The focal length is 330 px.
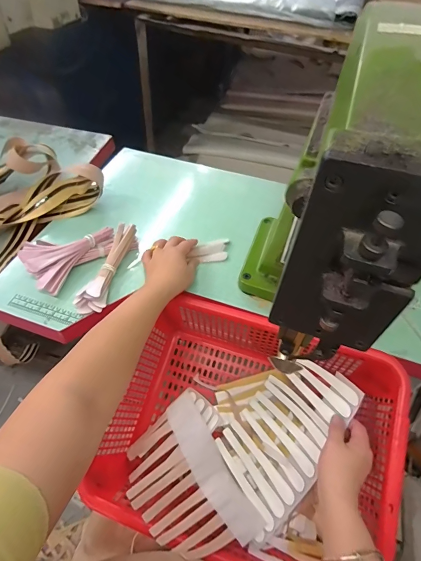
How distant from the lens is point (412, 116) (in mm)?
223

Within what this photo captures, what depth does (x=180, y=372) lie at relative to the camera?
2.050ft

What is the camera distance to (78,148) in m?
0.801

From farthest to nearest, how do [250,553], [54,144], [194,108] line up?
[194,108] → [54,144] → [250,553]

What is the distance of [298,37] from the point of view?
108.9 centimetres

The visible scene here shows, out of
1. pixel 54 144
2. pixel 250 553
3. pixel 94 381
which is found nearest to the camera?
pixel 94 381

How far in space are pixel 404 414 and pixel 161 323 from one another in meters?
0.409

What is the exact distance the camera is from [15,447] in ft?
0.884

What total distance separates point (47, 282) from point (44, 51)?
108.8 cm

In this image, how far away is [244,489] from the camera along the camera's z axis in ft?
1.670

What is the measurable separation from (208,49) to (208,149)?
52.8 centimetres

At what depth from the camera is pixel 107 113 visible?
1339mm

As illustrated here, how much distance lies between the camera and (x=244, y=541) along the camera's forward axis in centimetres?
45.0

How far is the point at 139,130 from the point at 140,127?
15 mm

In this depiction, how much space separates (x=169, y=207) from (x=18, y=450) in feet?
2.253

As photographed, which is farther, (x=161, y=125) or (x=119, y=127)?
(x=161, y=125)

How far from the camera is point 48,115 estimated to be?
1.350 m

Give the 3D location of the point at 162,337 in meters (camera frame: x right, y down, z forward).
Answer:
(-0.092, 0.108, 0.634)

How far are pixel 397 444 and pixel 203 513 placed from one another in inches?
11.15

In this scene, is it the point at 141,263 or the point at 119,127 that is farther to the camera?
the point at 119,127

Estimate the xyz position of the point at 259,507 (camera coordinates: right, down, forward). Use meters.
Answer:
(0.072, 0.333, 0.494)

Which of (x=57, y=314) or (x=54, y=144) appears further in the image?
(x=54, y=144)

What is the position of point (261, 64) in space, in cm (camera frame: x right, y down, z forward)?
(30.9, -132.2, 202.8)
